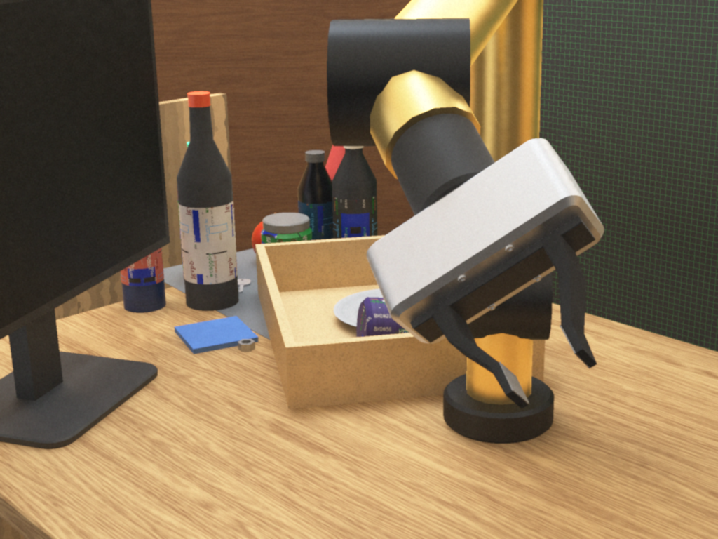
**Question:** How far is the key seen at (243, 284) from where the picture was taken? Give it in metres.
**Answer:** approximately 1.61 m

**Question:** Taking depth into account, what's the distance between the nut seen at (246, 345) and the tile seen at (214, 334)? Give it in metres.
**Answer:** approximately 0.06 m

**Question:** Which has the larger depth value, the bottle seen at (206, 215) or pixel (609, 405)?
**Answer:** the bottle seen at (206, 215)

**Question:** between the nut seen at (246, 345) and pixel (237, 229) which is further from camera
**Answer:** pixel (237, 229)

